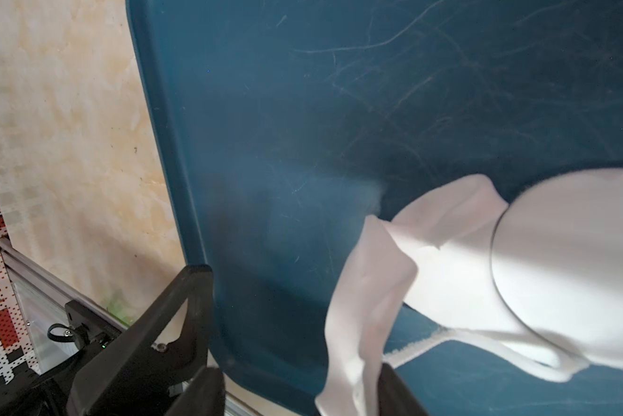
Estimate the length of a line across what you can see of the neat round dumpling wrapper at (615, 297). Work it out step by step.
Real span ≈ 6.7 cm
Endpoints: (615, 169), (615, 367)
Span in pixels = 367 − 169 = 198 px
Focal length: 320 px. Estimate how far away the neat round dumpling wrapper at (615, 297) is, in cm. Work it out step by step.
Distance = focal length × real span / span in pixels = 320 × 6.7 / 198 = 10.8 cm
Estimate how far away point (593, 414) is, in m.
0.126
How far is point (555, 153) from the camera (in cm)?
10.7
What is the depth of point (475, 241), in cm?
12.6
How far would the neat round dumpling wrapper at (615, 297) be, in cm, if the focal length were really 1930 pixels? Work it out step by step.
Distance = focal length × real span / span in pixels = 1930 × 6.7 / 198 = 65.3 cm
